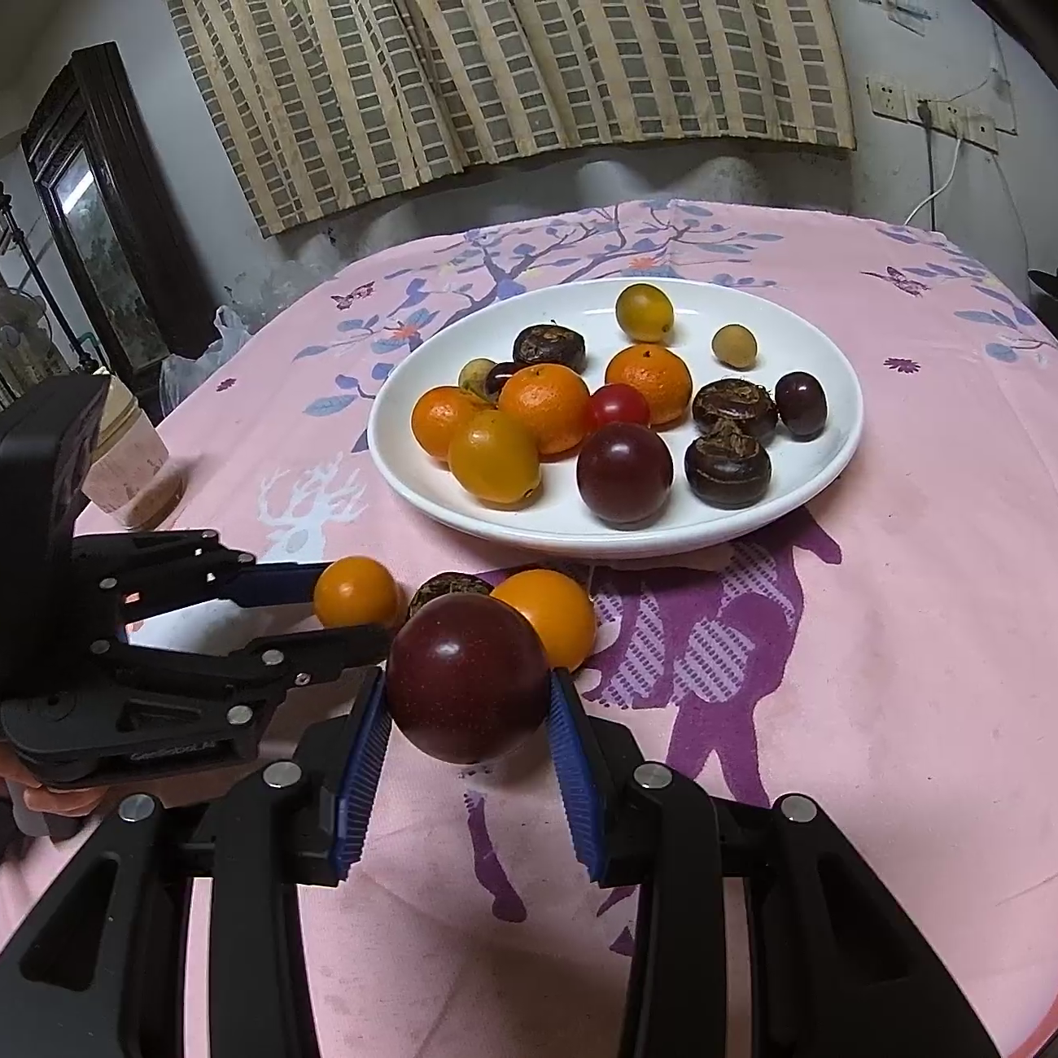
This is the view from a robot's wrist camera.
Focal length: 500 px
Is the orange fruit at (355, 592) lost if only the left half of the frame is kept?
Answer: no
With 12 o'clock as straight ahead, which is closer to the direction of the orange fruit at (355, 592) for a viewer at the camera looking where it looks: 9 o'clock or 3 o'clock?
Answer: 9 o'clock
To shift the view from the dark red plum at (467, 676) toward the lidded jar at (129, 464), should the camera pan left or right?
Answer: left
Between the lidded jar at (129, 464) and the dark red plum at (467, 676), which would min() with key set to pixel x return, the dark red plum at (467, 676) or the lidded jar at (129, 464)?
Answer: the lidded jar
